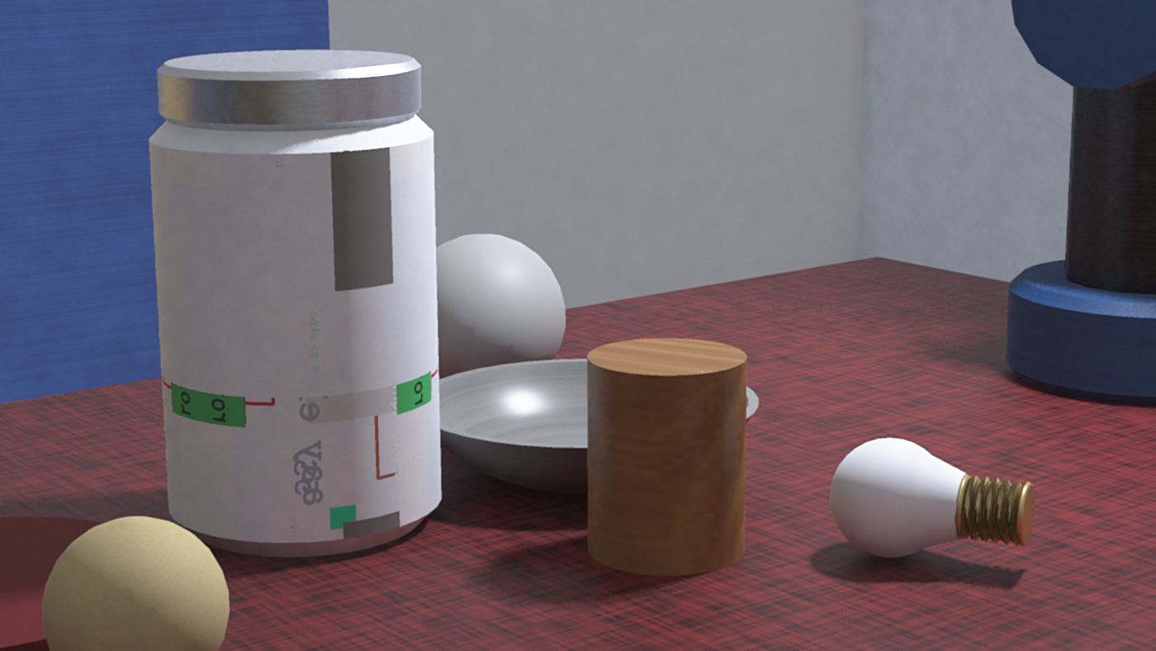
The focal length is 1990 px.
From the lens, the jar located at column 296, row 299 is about 19.9 inches away.
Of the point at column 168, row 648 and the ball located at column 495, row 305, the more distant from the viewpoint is the ball located at column 495, row 305.
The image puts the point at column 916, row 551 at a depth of 20.4 inches.
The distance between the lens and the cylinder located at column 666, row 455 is 19.8 inches.
